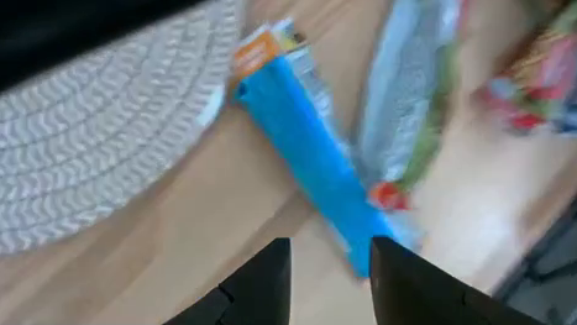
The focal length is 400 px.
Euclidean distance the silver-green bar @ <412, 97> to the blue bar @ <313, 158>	5 centimeters
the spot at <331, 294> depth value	20 centimeters
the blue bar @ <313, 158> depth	18 centimeters
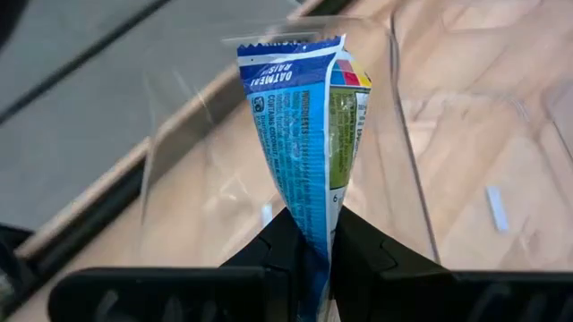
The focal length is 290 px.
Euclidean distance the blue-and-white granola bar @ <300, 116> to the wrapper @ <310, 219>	3 centimeters
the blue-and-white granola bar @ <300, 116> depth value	7 centimeters
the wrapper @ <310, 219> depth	8 centimeters
